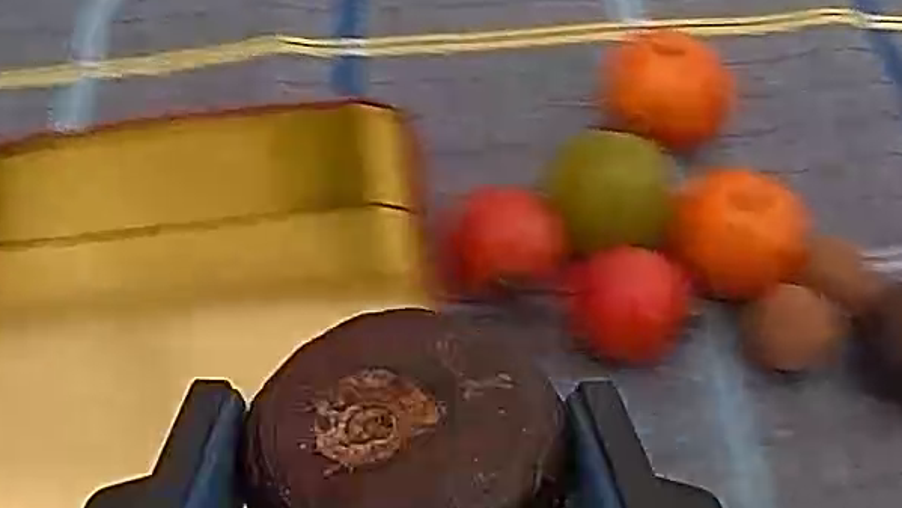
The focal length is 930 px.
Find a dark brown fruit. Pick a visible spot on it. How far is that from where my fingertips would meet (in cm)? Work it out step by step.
Where the fingertips would meet: at (404, 414), depth ≈ 13.1 cm
Dark brown fruit: at (407, 442), depth ≈ 10.5 cm
Ahead = object depth − fingertip depth = 10.5 − 13.1 = -2.6 cm
Right of the fingertips ≈ 0.0 cm
Down from the fingertips ≈ -0.3 cm
Distance = √(ahead² + right² + down²) = √((-2.6)² + 0.0² + (-0.3)²) = 2.6 cm
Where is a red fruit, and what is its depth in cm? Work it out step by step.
Position in the image: (633, 300)
Edge pixels: (628, 247), (628, 364)
Span in the image = 364 − 247 = 117 px
Real span ≈ 3.1 cm
Depth = focal length × real span ÷ span in the image = 930 × 3.1 ÷ 117 = 24.6 cm
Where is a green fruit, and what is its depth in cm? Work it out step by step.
Position in the image: (607, 184)
Edge pixels: (545, 192), (673, 192)
Span in the image = 673 − 545 = 128 px
Real span ≈ 3.7 cm
Depth = focal length × real span ÷ span in the image = 930 × 3.7 ÷ 128 = 26.9 cm
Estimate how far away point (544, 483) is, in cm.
10.3
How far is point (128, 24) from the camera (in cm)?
36.1
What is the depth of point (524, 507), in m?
0.10
